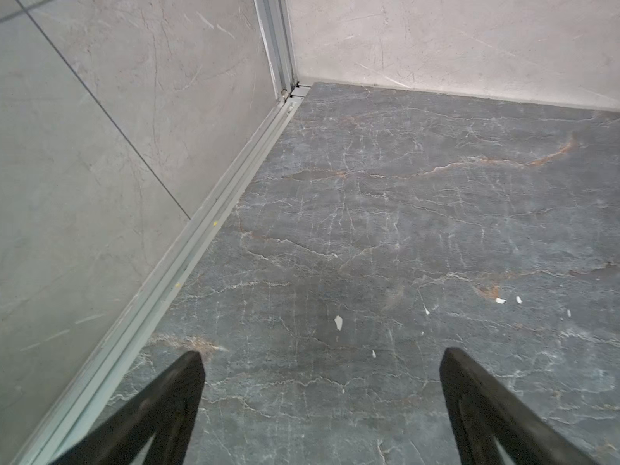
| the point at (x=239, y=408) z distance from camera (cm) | 19.3 |
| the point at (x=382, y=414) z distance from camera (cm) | 17.7 |
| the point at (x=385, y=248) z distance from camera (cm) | 24.0 |
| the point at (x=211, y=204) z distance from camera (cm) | 36.6 |
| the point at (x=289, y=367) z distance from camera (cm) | 20.2 |
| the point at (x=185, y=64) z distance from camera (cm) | 29.1 |
